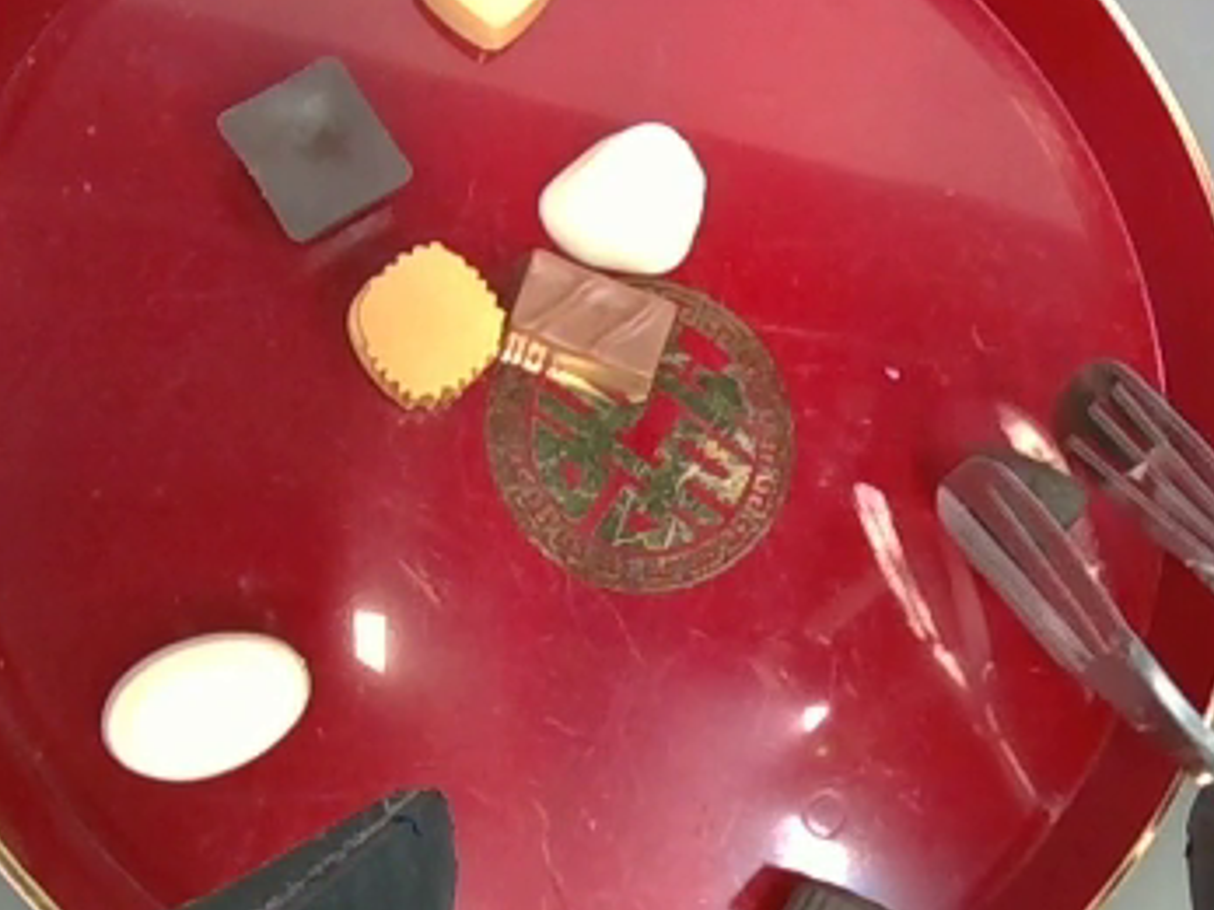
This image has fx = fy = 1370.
### Would cropping away the right half of this picture keep the dark square in view?
yes

### Would the right arm have the shorter reach to the dark square, if arms stood at the photo's left and right edges?
no

